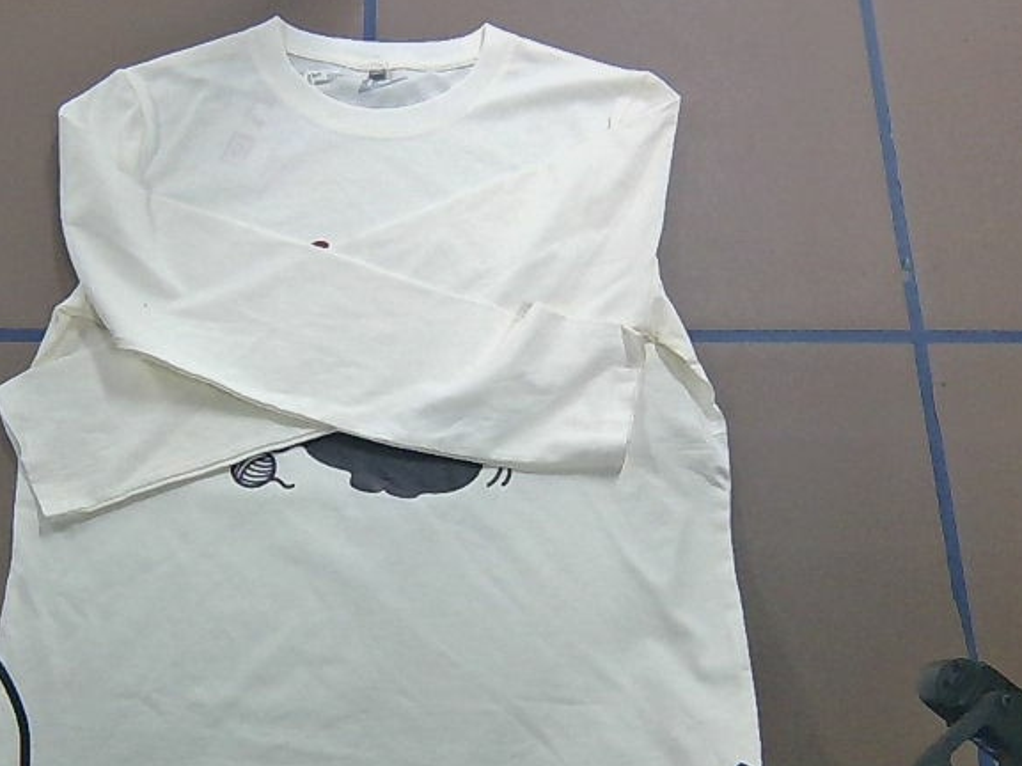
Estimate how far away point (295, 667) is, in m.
0.813
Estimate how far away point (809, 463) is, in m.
0.866
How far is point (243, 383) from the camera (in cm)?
86.8
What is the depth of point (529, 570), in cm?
83.6
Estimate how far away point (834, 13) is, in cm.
101.0
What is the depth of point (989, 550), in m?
0.846
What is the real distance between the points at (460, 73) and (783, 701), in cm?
53.4
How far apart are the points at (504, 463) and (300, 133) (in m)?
0.311
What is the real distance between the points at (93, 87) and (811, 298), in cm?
57.2
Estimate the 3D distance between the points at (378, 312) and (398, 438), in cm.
10.3
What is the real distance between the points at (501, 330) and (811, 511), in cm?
24.9
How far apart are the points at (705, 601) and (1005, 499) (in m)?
0.234
